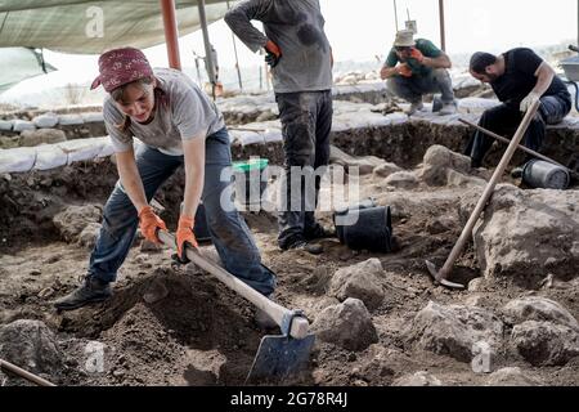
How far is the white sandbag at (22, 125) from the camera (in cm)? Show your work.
Opposite edges: (12, 126), (35, 126)
True span ≈ 31.1 cm
Span in the image = 35 - 12 = 23 px
Focal length ≈ 600 px
Depth = focal length × true span / span in the image = 600 × 31.1 / 23 = 811.3 cm
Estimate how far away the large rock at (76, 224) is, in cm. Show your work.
Opposite edges: (59, 234), (98, 204)
True span ≈ 39.0 cm
Span in the image = √((98 - 59)² + (234 - 204)²) = 49 px
Depth = focal length × true span / span in the image = 600 × 39.0 / 49 = 477.6 cm
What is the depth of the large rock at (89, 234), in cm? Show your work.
Opposite edges: (93, 222), (84, 247)
True span ≈ 19.9 cm
Span in the image = √((93 - 84)² + (247 - 222)²) = 27 px
Depth = focal length × true span / span in the image = 600 × 19.9 / 27 = 442.2 cm
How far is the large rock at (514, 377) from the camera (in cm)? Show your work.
Opposite edges: (485, 383), (543, 382)
True span ≈ 21.3 cm
Span in the image = √((543 - 485)² + (383 - 382)²) = 58 px
Depth = focal length × true span / span in the image = 600 × 21.3 / 58 = 220.3 cm
